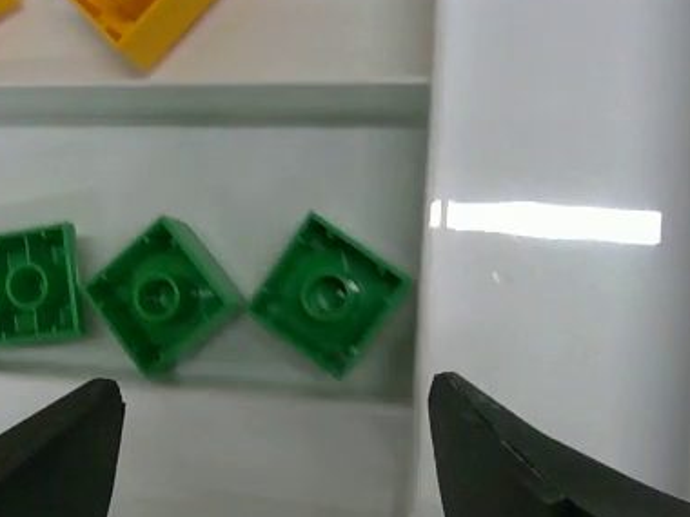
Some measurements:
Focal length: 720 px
Would the dark green brick @ (2, 289) get closer to the centre if the camera's view shifted left?
yes
An arm moving in from the image's right side grabs the first object it reaches horizontally. Which is it, the dark green brick @ (2, 289) or the green lego @ (164, 294)?
the green lego
